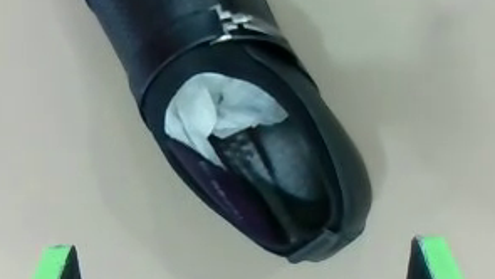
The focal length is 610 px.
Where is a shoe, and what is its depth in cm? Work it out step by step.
Location: (234, 111)
Opposite edges: (137, 106), (276, 23)
Span in pixels = √((276 - 137)² + (106 - 23)²) = 162 px
True span ≈ 8.1 cm
Depth = focal length × true span / span in pixels = 610 × 8.1 / 162 = 30.5 cm
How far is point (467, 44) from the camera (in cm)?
34.4
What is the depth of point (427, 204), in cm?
35.6
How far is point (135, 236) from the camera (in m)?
0.40
